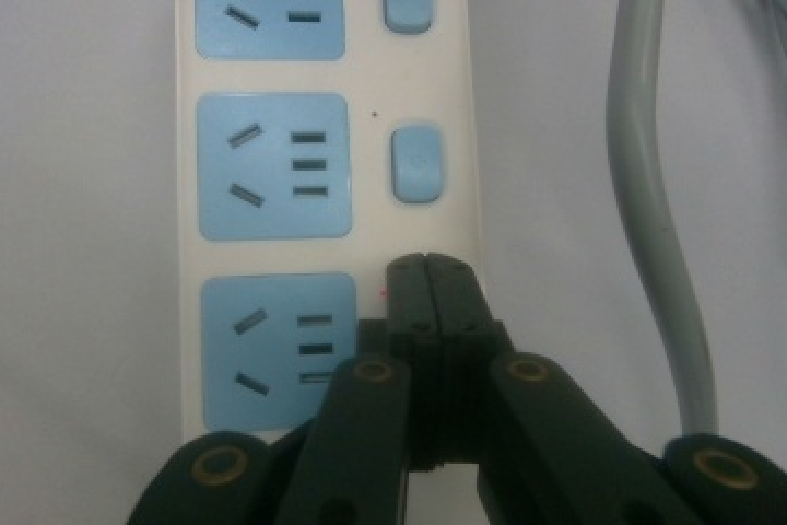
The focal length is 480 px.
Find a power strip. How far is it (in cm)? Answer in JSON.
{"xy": [329, 219], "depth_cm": 10.9}
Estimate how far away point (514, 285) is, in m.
0.145
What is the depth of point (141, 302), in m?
0.131
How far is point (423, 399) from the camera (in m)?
0.077
